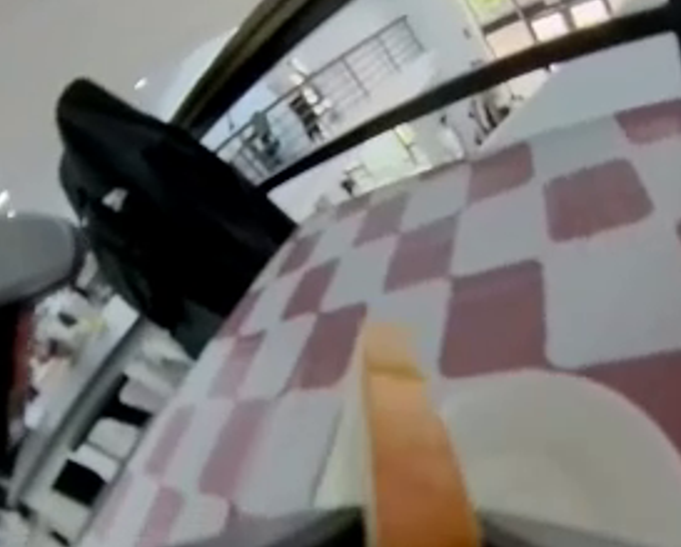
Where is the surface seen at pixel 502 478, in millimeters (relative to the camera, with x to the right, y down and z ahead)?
(67, 86, 133)

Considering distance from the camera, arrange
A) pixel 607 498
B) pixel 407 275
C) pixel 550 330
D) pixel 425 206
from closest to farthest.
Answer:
1. pixel 607 498
2. pixel 550 330
3. pixel 407 275
4. pixel 425 206

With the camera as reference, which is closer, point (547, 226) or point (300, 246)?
point (547, 226)

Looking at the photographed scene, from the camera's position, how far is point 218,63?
59.8cm

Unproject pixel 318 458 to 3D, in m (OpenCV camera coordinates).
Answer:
(-0.016, 0.112, 0.213)

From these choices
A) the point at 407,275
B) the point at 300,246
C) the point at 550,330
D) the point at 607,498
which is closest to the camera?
the point at 607,498

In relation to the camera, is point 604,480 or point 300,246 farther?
point 300,246

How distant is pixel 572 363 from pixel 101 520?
0.494m

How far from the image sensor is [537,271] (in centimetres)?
20.7

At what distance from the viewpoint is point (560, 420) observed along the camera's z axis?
0.426 ft

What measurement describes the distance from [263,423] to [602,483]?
0.237 meters

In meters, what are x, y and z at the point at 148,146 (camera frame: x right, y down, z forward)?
(-0.267, -0.179, 0.499)

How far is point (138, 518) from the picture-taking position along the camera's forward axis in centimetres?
29.7

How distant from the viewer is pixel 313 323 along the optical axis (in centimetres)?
33.8

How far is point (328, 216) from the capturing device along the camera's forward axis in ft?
1.778

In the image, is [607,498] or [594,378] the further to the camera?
[594,378]

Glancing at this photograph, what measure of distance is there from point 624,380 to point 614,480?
0.046 m

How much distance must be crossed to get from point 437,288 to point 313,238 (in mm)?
281

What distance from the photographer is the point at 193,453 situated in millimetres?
312

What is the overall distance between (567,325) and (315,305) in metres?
0.239

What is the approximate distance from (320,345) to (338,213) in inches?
10.24

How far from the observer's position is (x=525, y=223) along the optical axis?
0.247 metres

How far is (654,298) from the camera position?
0.142 meters
